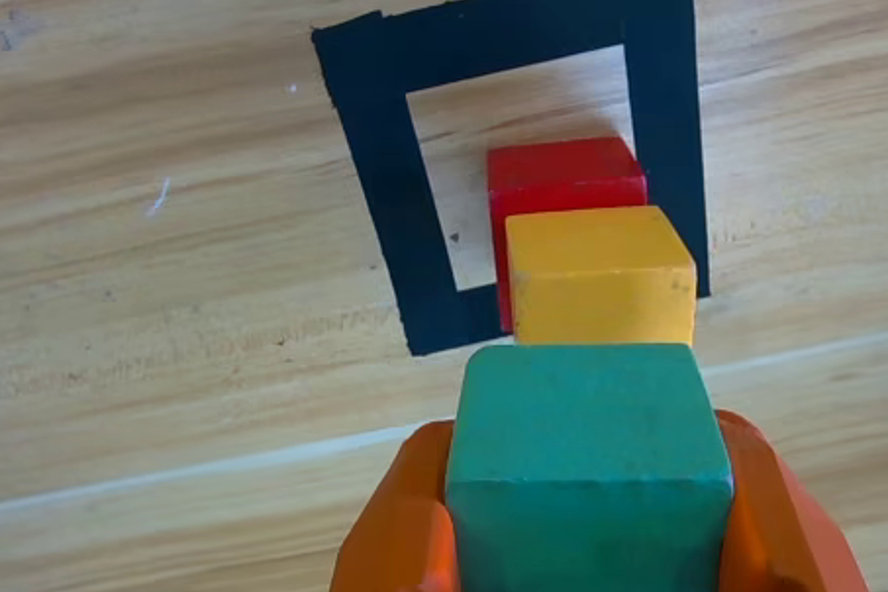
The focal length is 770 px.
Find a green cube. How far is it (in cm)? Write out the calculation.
Pixel: (591, 469)
Opposite edges: (445, 495), (732, 495)
Size in pixels = 732 - 445 = 287 px
Actual size: about 4.1 cm
Distance = focal length * actual size / size in pixels = 770 * 4.1 / 287 = 11.0 cm
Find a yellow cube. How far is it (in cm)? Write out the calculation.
Pixel: (598, 277)
Opposite edges: (510, 275), (694, 275)
Size in pixels = 694 - 510 = 184 px
Actual size: about 3.9 cm
Distance = focal length * actual size / size in pixels = 770 * 3.9 / 184 = 16.3 cm
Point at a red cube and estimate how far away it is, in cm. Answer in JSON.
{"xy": [591, 171], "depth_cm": 19.9}
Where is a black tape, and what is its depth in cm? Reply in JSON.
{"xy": [634, 2], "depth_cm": 20.7}
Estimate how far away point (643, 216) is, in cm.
18.6
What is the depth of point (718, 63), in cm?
21.7
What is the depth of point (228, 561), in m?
0.31
